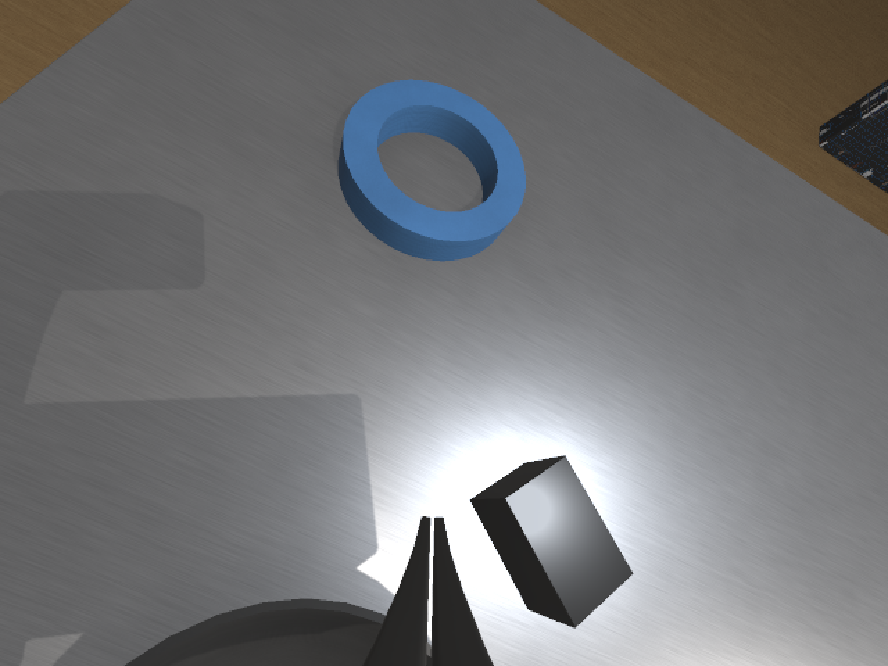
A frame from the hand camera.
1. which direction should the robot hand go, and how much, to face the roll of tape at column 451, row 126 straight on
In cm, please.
right 1.0; up 15.6
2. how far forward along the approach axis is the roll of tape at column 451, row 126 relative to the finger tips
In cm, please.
22.1
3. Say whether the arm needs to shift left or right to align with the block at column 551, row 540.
right
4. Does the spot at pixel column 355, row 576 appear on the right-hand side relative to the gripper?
no
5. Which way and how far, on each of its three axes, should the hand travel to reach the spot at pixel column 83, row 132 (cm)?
left 18.1; up 13.5; forward 15.3
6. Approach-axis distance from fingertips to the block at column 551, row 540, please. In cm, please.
8.8
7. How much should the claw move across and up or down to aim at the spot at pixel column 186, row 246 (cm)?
left 12.7; up 7.6
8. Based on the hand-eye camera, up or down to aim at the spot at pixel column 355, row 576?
down
